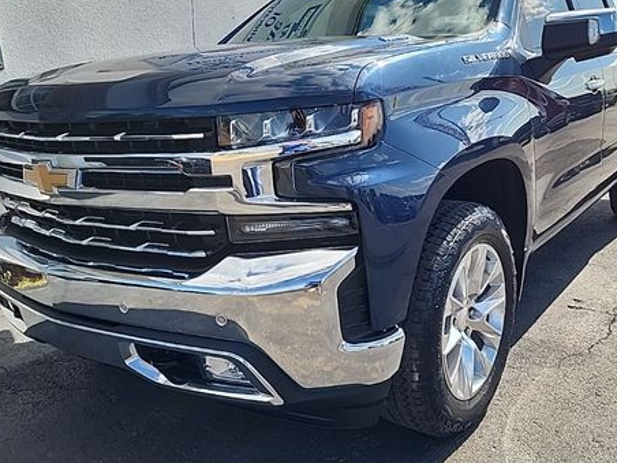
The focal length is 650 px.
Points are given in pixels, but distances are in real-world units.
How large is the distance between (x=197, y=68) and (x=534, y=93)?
1607mm

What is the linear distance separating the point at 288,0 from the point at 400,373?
2.65 meters

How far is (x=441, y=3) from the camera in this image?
123 inches

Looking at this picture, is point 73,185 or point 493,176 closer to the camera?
point 73,185

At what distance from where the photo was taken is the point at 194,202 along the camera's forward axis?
2.00 meters

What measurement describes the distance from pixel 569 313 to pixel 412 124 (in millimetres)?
2171

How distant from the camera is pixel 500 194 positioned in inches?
115

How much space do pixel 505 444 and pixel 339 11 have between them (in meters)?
2.29

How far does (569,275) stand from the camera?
4410 mm

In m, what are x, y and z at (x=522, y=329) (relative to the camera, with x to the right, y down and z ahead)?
(1.20, 0.55, 3.58)

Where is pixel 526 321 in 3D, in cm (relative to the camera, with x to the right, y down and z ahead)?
(126, 52, 369)

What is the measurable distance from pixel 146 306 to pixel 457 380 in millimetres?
1190

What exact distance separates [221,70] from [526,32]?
1.66 m

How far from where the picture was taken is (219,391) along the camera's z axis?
6.84 feet

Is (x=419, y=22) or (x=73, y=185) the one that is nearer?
(x=73, y=185)

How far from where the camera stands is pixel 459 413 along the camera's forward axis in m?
2.44

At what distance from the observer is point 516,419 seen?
272 centimetres

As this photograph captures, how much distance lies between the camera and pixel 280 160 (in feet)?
6.38

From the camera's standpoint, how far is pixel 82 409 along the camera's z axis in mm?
3168

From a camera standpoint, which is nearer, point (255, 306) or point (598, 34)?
point (255, 306)

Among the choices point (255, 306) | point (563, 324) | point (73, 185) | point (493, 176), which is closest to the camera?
point (255, 306)

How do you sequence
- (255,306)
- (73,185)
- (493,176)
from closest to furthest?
(255,306), (73,185), (493,176)

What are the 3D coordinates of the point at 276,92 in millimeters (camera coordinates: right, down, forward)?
(-94, -416, 1952)
